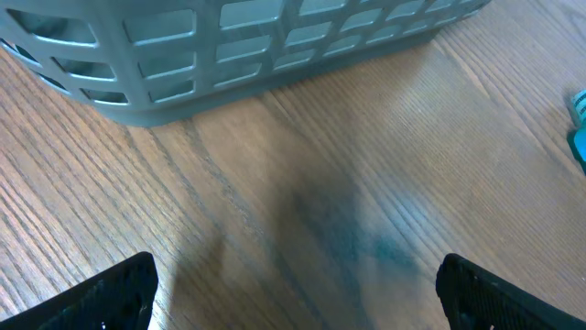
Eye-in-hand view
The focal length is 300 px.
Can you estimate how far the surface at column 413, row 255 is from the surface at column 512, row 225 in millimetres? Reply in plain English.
They're about 99 millimeters apart.
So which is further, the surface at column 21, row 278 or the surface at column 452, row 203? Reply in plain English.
The surface at column 452, row 203 is deeper.
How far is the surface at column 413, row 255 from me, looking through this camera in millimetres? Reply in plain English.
Close to 206 millimeters.
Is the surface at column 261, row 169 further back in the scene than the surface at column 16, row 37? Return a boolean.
true
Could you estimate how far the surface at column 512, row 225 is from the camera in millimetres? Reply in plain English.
Around 238 millimeters.
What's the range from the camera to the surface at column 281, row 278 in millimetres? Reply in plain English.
178 millimeters or so.
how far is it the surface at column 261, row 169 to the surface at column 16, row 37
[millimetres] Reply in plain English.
Approximately 131 millimeters.
